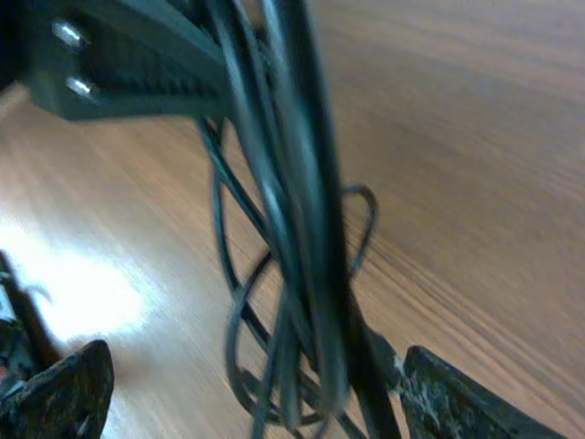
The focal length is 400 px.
How far does the camera sit from the spot at 63,177?
(A) 325 mm (B) 620 mm
(B) 620 mm
Estimate depth: the spot at 333,60.
(A) 561 mm (B) 897 mm
(A) 561 mm
What's the spatial distance between the spot at 531,116 and the spot at 63,177?
(A) 414 mm (B) 653 mm
(B) 653 mm
Does the camera see the spot at 551,390 from a shorter distance than the spot at 531,116?
(A) Yes (B) No
(A) Yes
What's the camera depth reading for the spot at 53,282?
(A) 1572 mm (B) 512 mm (C) 897 mm (D) 2755 mm
(B) 512 mm
Tell me by how much the spot at 193,137 is farther from the camera than the spot at 161,314.
(A) 91 mm (B) 135 mm (C) 292 mm (D) 198 mm
(B) 135 mm
